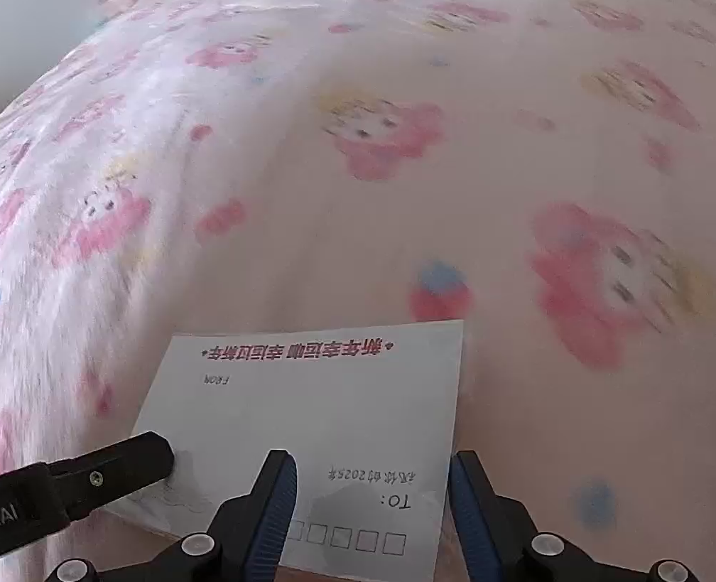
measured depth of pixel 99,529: 14.3 cm
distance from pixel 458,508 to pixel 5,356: 26.4 cm
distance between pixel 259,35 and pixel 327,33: 8.0 cm
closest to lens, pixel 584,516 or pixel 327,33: Pixel 584,516
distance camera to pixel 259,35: 39.4 cm
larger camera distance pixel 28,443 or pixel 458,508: Pixel 28,443
